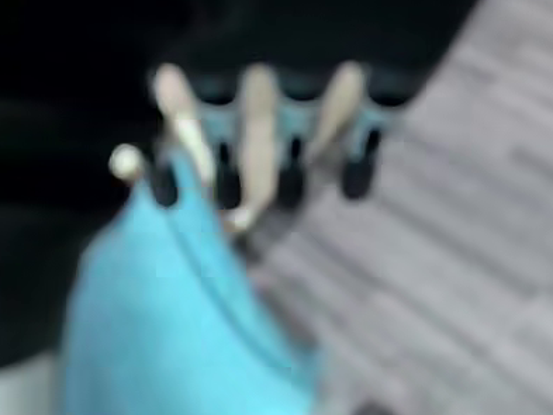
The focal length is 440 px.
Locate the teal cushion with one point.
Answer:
(179, 396)

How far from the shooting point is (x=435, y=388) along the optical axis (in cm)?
57.2

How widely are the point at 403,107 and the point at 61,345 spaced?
0.364 feet

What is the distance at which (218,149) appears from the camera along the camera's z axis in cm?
14.1

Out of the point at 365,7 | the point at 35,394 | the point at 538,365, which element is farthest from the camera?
the point at 538,365

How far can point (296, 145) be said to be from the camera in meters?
0.142

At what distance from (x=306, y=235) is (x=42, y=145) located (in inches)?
25.31

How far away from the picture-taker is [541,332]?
0.593 m

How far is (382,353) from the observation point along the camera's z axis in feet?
1.978

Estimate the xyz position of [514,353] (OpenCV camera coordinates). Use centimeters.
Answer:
(32.1, 19.7, 58.4)

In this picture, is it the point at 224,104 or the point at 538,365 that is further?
the point at 538,365

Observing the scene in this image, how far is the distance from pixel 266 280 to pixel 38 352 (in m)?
0.580

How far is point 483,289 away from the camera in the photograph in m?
0.633

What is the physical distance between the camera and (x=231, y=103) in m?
0.119

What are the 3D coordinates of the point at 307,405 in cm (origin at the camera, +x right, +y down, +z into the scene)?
(4.1, 26.3, 55.8)

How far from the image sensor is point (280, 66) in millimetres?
90

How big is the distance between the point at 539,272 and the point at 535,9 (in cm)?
53.2

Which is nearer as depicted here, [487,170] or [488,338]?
[488,338]
